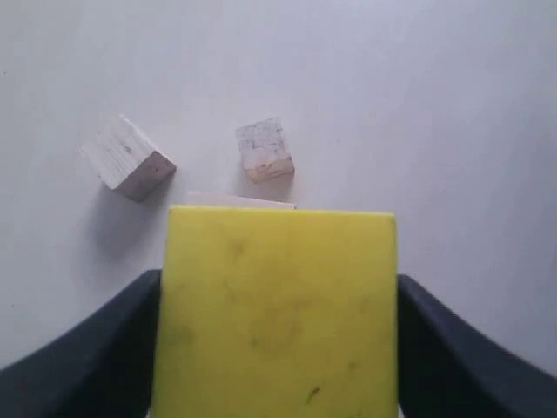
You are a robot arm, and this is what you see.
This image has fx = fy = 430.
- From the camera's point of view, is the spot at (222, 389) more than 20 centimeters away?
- No.
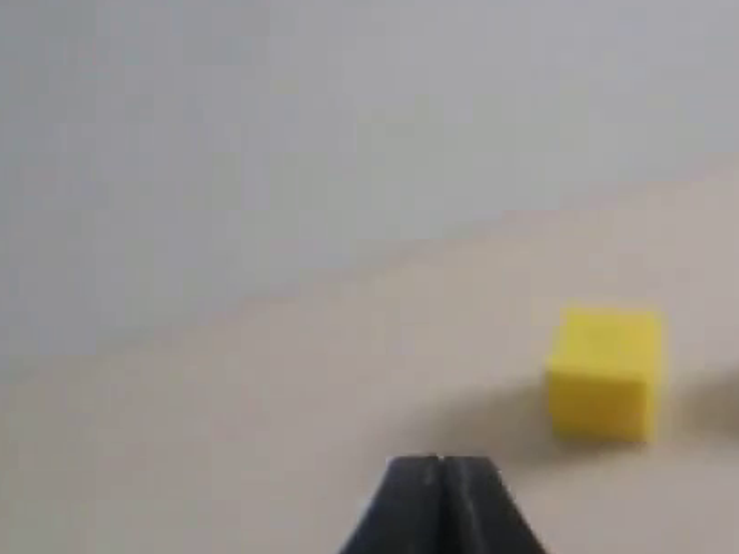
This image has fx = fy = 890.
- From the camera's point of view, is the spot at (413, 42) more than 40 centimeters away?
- Yes.
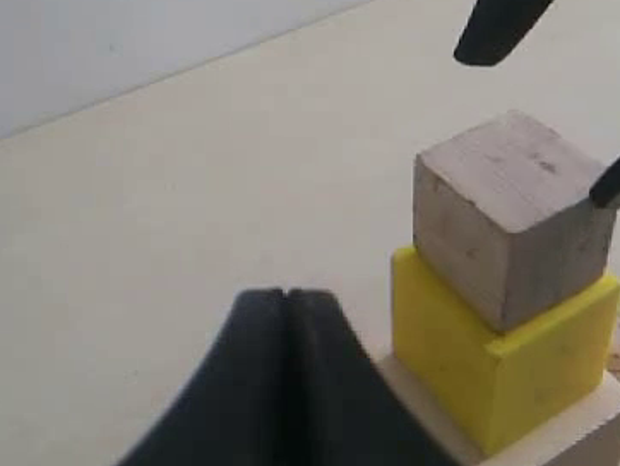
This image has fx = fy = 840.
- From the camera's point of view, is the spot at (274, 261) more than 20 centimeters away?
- Yes.
